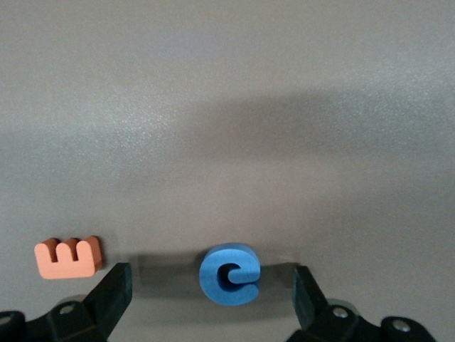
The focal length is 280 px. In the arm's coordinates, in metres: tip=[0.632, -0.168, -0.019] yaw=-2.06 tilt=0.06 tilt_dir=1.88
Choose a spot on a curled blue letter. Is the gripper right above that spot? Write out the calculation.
Curled blue letter: pixel (229, 271)
Spot straight below the gripper: (212, 278)
Error right in the picture ≈ 0.012 m
Error up in the picture ≈ 0.016 m
Picture right, in the arm's axes = (cos(yaw), sin(yaw)) = (cos(-2.06), sin(-2.06)) = (-0.470, -0.883)
Picture up, in the arm's axes = (-sin(yaw), cos(yaw)) = (0.883, -0.470)
Move = error right · picture right + error up · picture up = 0.012 · (-0.470, -0.883) + 0.016 · (0.883, -0.470) = (0.008, -0.018) m
New position = tip + move = (0.632, -0.168) + (0.008, -0.018) = (0.640, -0.186) m
Distance to move = √(0.008² + (-0.018)²) = 0.01970 m
Lined up (within 0.02 m)? 0.01970 < 0.02, so yes
